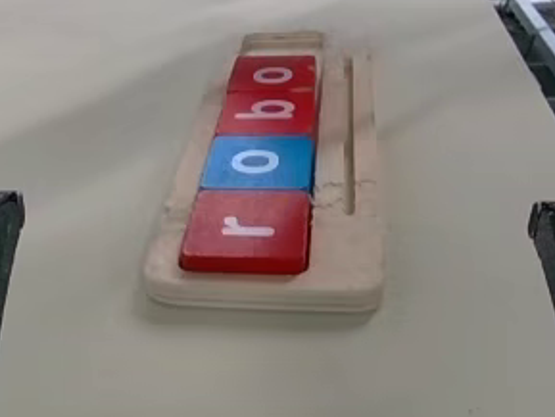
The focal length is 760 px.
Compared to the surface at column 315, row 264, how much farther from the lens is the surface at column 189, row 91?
9.6 centimetres

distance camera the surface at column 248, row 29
32.8 centimetres

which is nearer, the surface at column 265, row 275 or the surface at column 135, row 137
the surface at column 265, row 275

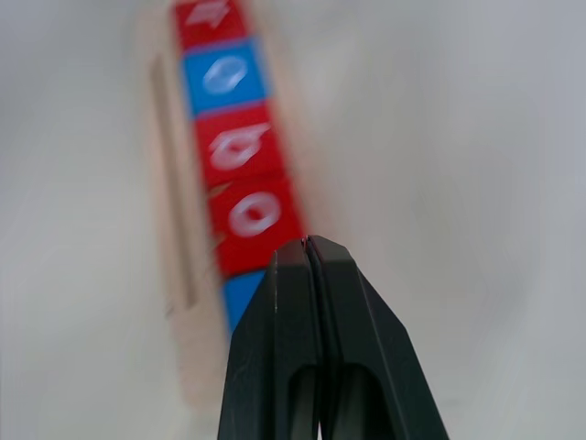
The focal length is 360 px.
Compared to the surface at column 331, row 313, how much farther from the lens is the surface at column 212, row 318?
5.4 centimetres

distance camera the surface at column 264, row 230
12.0 centimetres

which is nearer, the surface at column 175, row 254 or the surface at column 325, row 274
the surface at column 325, row 274

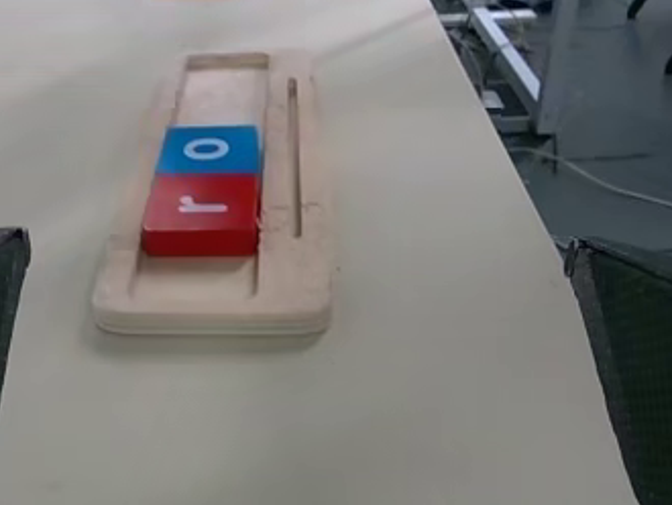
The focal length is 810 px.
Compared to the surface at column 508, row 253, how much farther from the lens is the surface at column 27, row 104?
7.2 centimetres

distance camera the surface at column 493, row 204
23.8 centimetres

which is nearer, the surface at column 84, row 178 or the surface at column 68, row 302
the surface at column 68, row 302

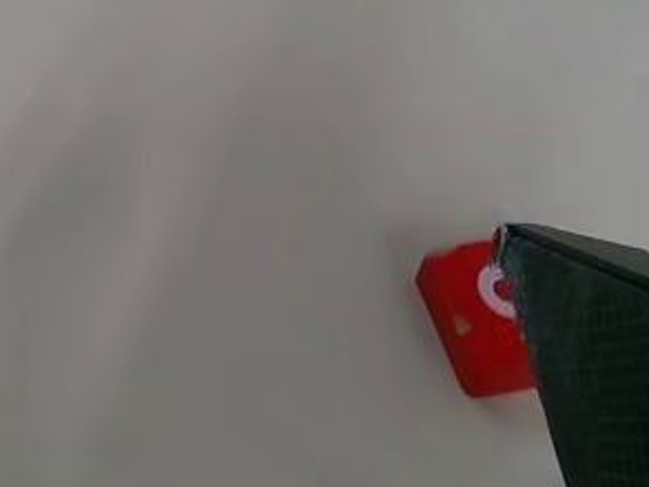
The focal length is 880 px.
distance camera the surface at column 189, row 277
19.5 centimetres

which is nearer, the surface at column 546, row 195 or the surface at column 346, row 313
the surface at column 346, row 313

